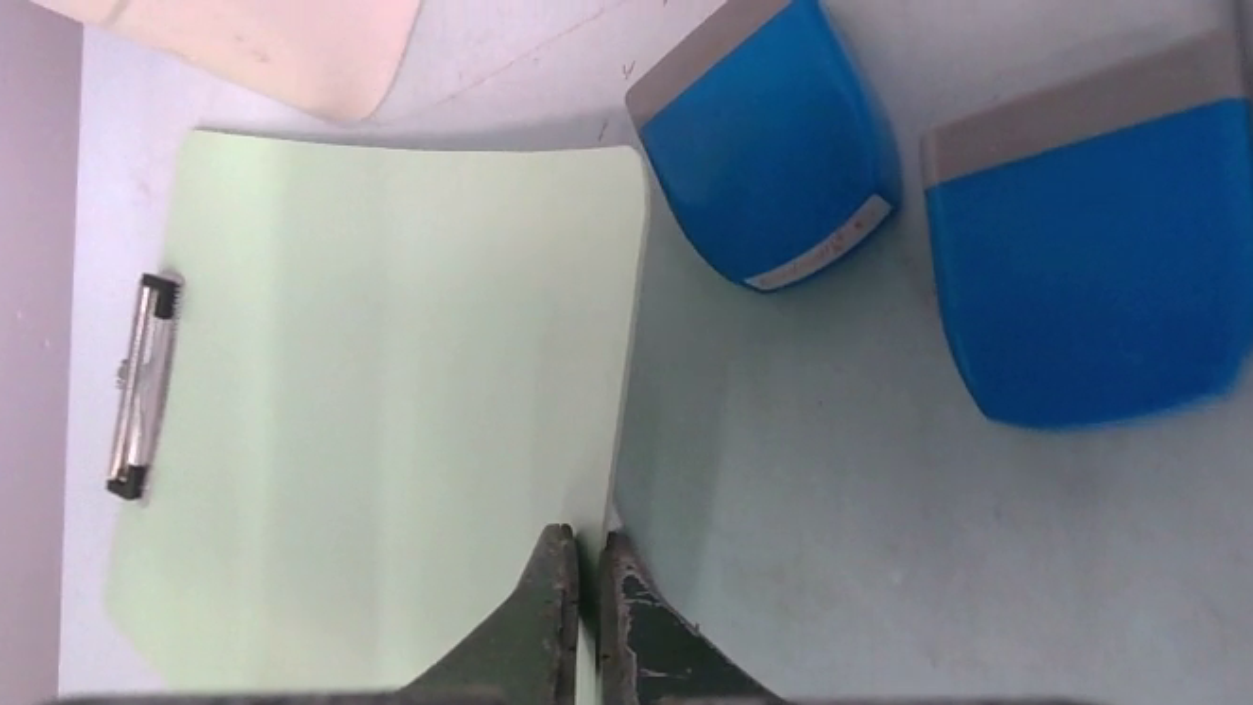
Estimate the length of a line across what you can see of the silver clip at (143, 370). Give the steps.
Actual span ≈ 9.3 cm
Edges: (123, 497), (160, 273)
Span in pixels = √((160 − 123)² + (497 − 273)²) = 227 px
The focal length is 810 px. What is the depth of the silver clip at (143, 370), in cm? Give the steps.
Depth = focal length × actual span ÷ span in pixels = 810 × 9.3 ÷ 227 = 33.2 cm
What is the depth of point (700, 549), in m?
0.182
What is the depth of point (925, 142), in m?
0.136
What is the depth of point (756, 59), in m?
0.153
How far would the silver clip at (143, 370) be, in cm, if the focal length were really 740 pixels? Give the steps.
Depth = focal length × actual span ÷ span in pixels = 740 × 9.3 ÷ 227 = 30.3 cm
